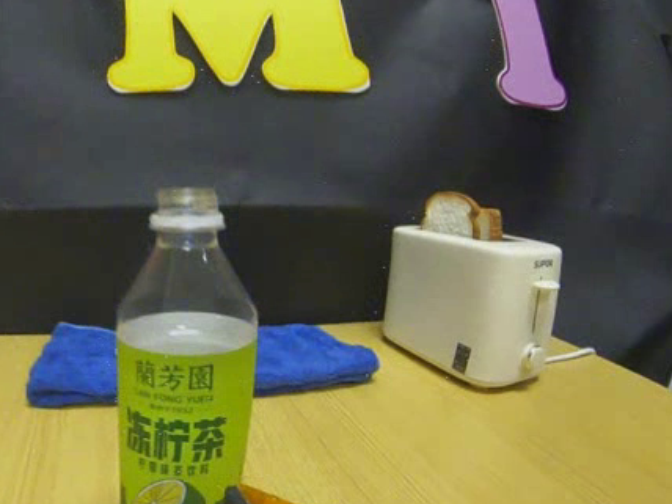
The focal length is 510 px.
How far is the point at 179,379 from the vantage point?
0.17 meters

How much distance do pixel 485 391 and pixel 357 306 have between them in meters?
0.25

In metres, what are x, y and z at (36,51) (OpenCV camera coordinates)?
(-0.337, -0.302, 0.505)

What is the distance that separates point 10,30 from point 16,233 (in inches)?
12.25

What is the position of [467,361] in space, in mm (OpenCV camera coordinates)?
(140, 114, 489)

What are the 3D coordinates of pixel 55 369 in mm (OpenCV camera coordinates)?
(-249, 124, 392)

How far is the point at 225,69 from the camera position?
58.3 cm

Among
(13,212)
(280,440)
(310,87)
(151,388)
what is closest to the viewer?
(151,388)

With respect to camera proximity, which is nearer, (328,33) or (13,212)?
(13,212)

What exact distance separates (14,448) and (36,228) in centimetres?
33.9

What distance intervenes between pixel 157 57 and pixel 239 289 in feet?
1.58

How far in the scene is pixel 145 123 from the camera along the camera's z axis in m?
0.55

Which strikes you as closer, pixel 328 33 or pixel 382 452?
pixel 382 452

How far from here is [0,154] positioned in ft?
1.61

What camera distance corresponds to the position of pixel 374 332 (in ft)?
2.16

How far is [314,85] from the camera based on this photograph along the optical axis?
62.5 cm

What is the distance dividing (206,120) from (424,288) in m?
0.33

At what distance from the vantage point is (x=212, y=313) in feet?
0.62

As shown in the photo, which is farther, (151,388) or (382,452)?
(382,452)

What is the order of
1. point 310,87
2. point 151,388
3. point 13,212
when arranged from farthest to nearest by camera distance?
point 310,87
point 13,212
point 151,388

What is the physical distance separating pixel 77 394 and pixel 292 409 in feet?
0.61

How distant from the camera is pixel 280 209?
2.011ft

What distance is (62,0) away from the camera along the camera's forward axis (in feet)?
1.68
